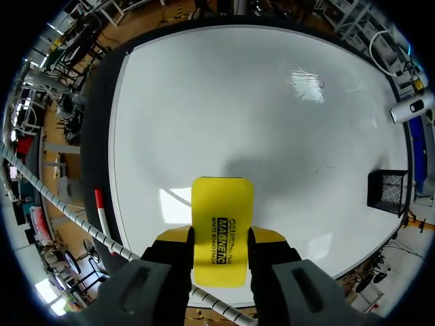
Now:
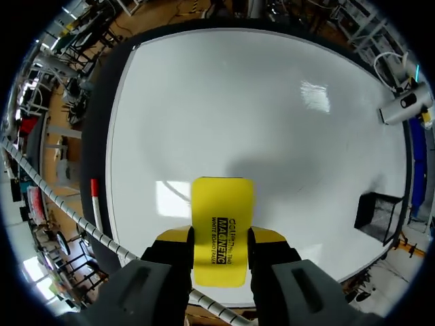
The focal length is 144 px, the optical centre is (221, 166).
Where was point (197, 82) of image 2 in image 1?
[194, 83]
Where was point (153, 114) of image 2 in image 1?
[153, 118]
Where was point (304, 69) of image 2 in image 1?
[294, 62]
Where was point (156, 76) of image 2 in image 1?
[152, 81]
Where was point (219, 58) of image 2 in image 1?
[212, 58]
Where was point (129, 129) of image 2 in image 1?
[130, 135]
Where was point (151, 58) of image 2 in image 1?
[145, 63]
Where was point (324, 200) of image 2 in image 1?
[328, 184]
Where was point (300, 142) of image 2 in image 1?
[298, 131]
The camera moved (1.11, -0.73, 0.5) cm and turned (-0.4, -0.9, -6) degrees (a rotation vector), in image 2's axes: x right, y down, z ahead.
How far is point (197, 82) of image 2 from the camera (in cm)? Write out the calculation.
Same point in image 1: (194, 83)
Lens distortion: too large to triangulate
Depth by eye ≈ 19.7 cm
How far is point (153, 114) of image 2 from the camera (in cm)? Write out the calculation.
Same point in image 1: (153, 118)
Lens distortion: too large to triangulate
Depth by eye ≈ 20.1 cm
